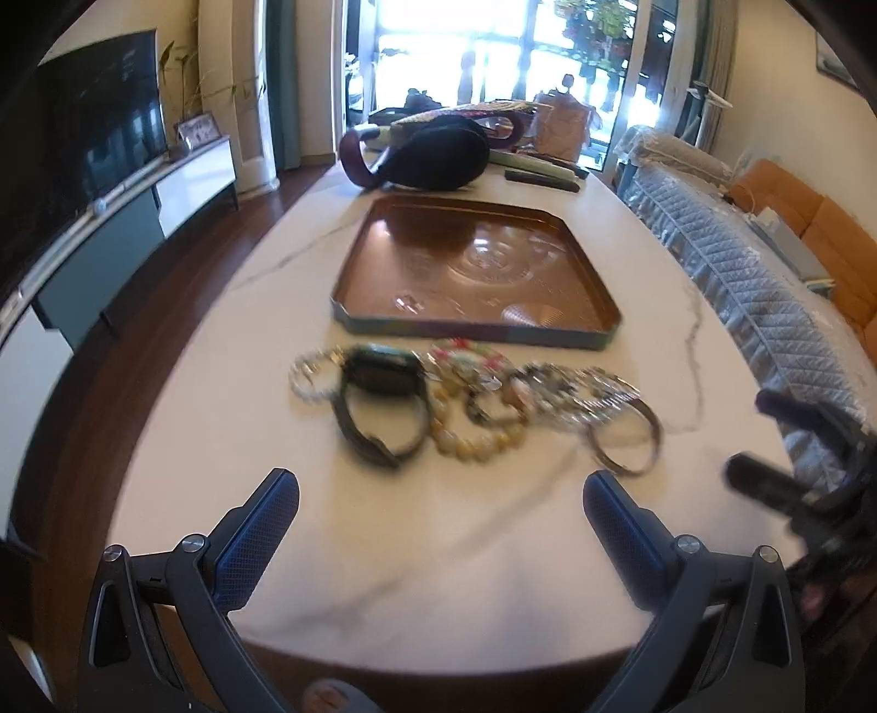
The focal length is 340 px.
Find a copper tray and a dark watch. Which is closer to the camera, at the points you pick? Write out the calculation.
Copper tray: pixel (427, 266), depth: about 31.9 cm
Dark watch: pixel (379, 369), depth: about 19.7 cm
Comparison: 19.7 < 31.9
Answer: dark watch
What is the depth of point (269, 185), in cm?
144.6
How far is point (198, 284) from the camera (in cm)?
93.8
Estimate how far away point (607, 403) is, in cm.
22.8
